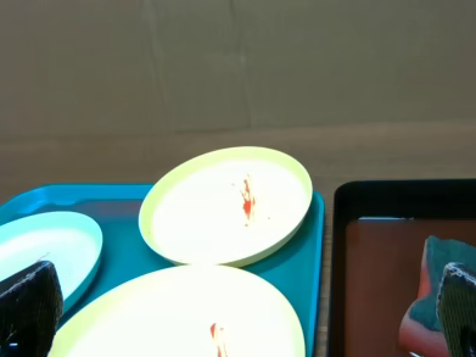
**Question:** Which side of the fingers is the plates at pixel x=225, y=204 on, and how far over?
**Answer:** Roughly 1.0in to the left for the plates at pixel x=225, y=204.

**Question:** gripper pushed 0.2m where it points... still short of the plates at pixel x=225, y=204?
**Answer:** yes

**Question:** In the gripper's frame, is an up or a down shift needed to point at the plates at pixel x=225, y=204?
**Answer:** In the tool frame, the vertical direction toward the plates at pixel x=225, y=204 is down.

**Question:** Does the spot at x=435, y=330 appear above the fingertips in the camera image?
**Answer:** No.

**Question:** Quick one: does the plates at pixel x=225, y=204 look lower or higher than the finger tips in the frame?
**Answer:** The plates at pixel x=225, y=204 is higher in the frame.

